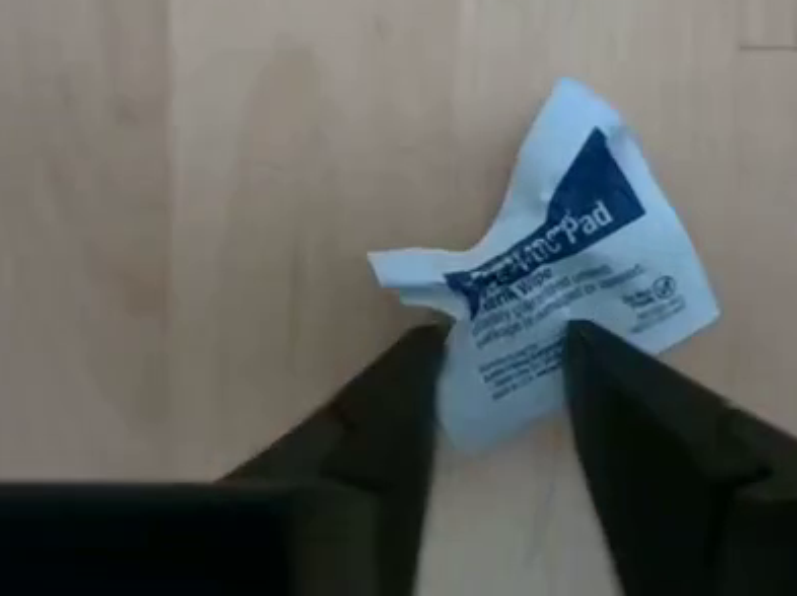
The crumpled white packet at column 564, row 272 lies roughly 0.021 m from the fingertips.
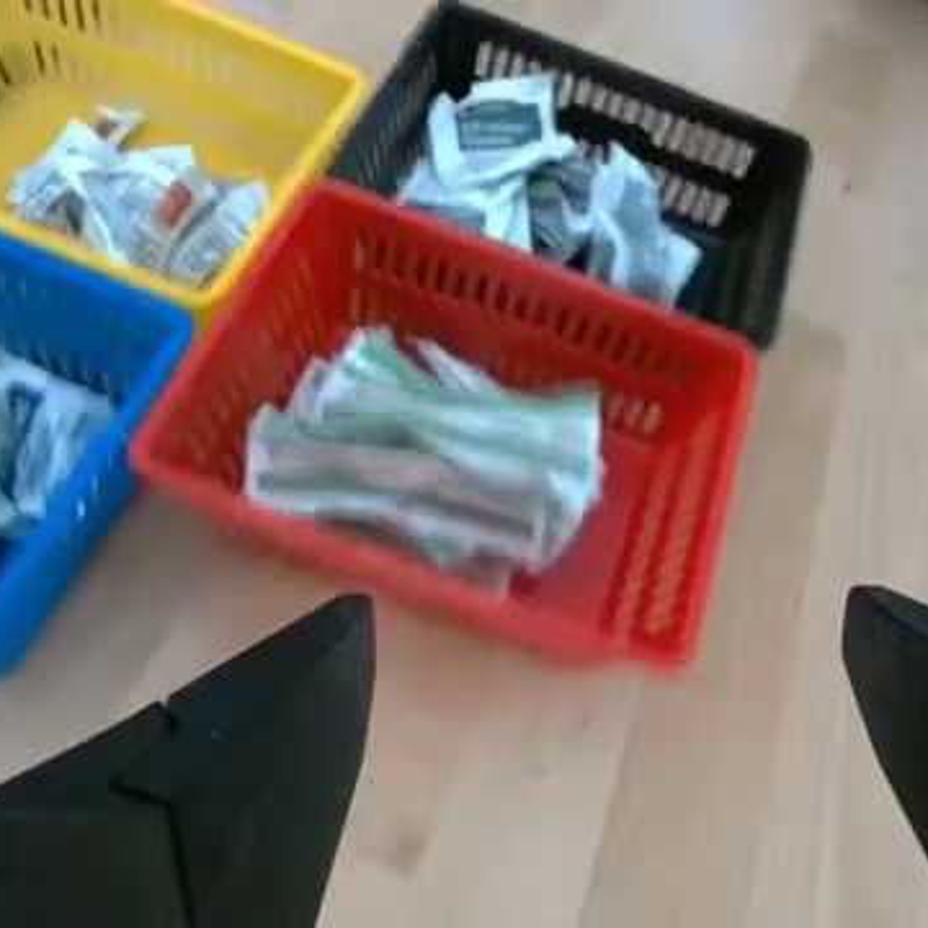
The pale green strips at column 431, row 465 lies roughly 0.140 m from the fingertips.
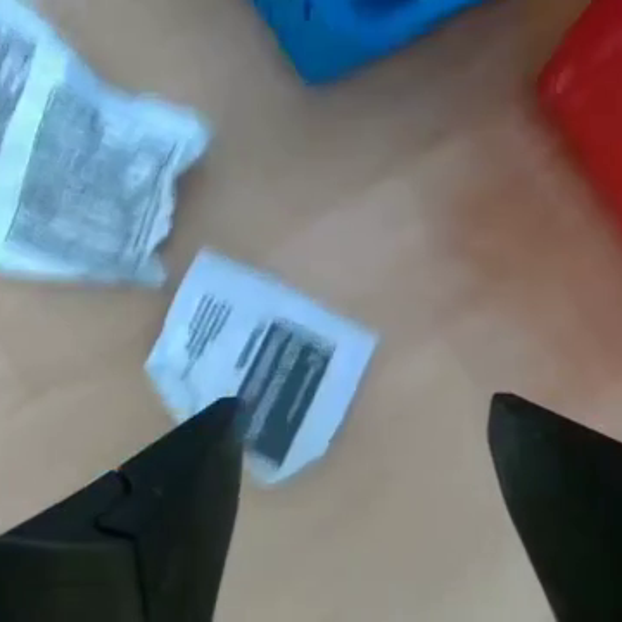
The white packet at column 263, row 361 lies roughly 0.048 m from the fingertips.
